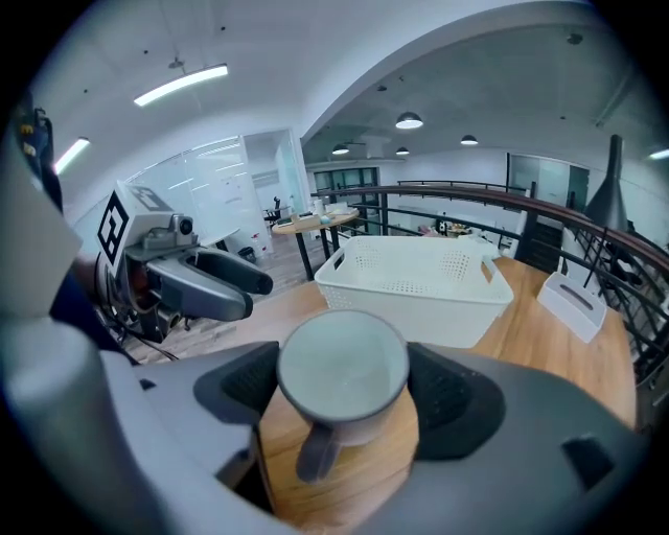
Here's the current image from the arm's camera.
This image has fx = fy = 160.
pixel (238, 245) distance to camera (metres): 2.65
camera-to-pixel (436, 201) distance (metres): 5.31
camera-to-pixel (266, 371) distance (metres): 0.07
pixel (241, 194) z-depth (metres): 2.43
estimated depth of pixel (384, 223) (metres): 1.62
